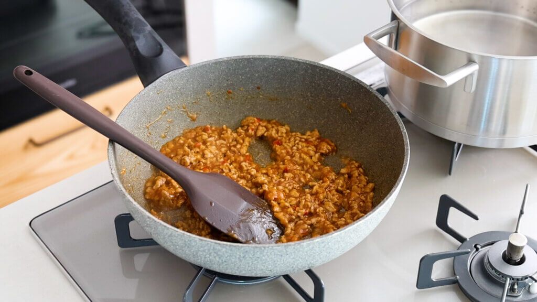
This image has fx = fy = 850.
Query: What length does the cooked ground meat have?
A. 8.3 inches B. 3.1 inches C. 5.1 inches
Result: A
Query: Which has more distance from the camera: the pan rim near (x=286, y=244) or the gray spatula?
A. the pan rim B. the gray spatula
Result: B
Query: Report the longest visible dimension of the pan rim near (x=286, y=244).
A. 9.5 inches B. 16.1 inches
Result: A
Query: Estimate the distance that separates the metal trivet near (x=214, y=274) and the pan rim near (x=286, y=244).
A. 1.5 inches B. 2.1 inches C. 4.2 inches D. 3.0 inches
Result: C
